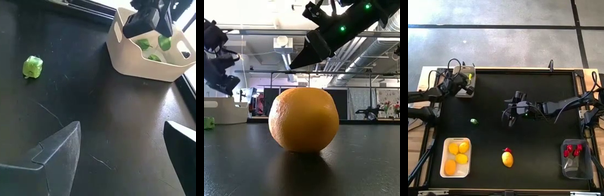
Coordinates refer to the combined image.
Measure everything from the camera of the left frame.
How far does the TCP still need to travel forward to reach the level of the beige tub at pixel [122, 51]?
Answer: The beige tub at pixel [122, 51] is 0.258 metres ahead.
